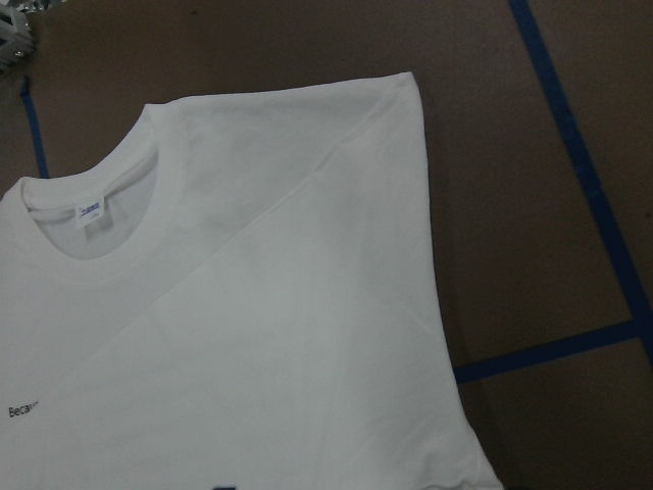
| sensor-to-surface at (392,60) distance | 31.9 cm |
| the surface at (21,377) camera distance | 41.7 cm |
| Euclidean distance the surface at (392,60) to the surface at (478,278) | 15.5 cm |
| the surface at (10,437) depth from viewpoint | 41.7 cm |
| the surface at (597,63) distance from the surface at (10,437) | 54.0 cm |
